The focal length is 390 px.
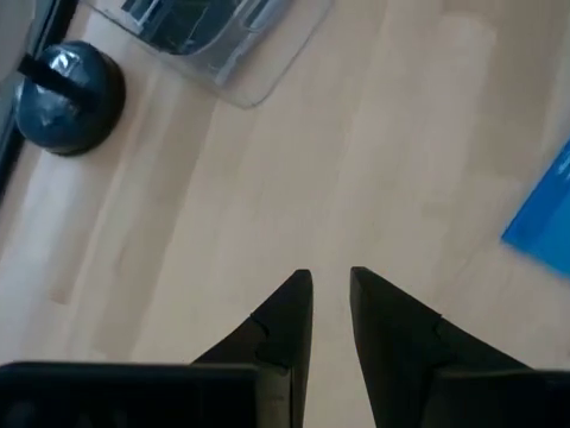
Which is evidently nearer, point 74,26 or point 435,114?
point 435,114

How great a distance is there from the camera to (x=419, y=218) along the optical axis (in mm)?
309

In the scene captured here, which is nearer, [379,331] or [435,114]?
[379,331]

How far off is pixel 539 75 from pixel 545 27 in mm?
42

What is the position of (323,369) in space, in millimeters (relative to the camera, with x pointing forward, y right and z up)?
(306, 31, -124)

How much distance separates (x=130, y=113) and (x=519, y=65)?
37.7 centimetres

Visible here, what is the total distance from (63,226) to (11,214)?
83mm

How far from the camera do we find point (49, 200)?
0.43 meters

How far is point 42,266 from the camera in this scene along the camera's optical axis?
0.41 m

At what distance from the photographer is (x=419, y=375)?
59 millimetres

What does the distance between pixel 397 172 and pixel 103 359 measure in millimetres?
324

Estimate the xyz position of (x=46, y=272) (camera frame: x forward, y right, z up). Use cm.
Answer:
(41.0, -25.8, -6.4)

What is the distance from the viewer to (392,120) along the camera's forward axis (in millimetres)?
332

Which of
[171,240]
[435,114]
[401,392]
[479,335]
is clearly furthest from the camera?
[171,240]

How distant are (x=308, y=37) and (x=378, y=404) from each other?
1.188ft

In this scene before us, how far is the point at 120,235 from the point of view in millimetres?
391

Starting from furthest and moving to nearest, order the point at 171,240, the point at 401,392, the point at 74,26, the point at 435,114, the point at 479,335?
the point at 74,26
the point at 171,240
the point at 435,114
the point at 479,335
the point at 401,392

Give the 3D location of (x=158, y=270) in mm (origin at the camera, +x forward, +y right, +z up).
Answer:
(369, -122, -55)

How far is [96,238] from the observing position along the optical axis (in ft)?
1.31

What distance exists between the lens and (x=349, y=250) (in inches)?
12.58

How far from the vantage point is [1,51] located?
21.9 cm

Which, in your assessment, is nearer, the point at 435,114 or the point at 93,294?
the point at 435,114

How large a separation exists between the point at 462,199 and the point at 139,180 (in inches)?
12.09
